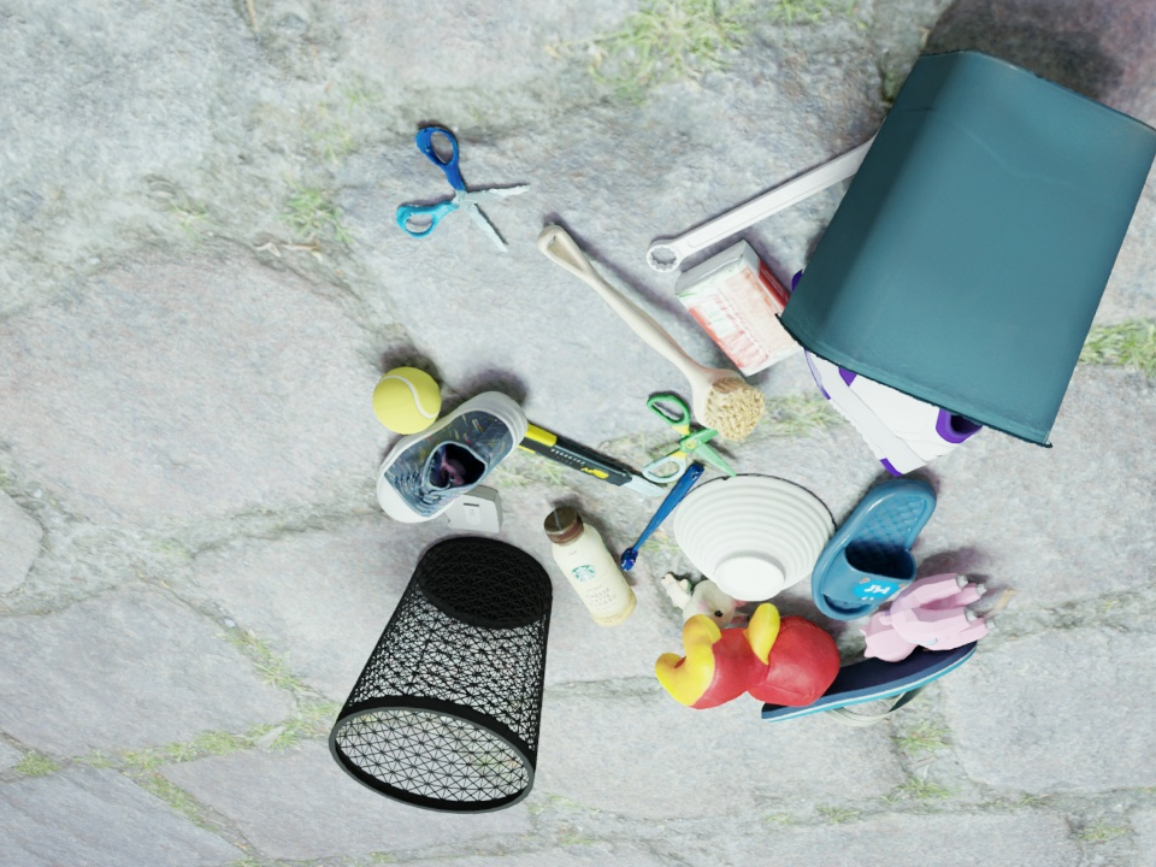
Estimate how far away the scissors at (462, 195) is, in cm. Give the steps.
Edges: (395, 217), (508, 246)
Physical span parallel to the image plane ~ 9.9 cm
Apparent span = sqrt((508 - 395)**2 + (246 - 217)**2) = 117 px
Focal length ~ 1100 px
Depth = focal length * physical span / apparent span = 1100 * 9.9 / 117 = 93.1 cm
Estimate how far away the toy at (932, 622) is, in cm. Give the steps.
Edges: (864, 653), (988, 625)
Physical span parallel to the image plane ~ 14.1 cm
Apparent span = sqrt((988 - 864)**2 + (653 - 625)**2) = 127 px
Depth = focal length * physical span / apparent span = 1100 * 14.1 / 127 = 122.1 cm
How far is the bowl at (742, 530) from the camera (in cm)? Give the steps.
Edges: (670, 526), (835, 526)
Physical span parallel to the image plane ~ 17.6 cm
Apparent span = 835 - 670 = 165 px
Depth = focal length * physical span / apparent span = 1100 * 17.6 / 165 = 117.3 cm
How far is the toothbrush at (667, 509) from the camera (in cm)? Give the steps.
Edges: (700, 463), (621, 568)
Physical span parallel to the image plane ~ 14.3 cm
Apparent span = sqrt((700 - 621)**2 + (568 - 463)**2) = 131 px
Depth = focal length * physical span / apparent span = 1100 * 14.3 / 131 = 120.1 cm
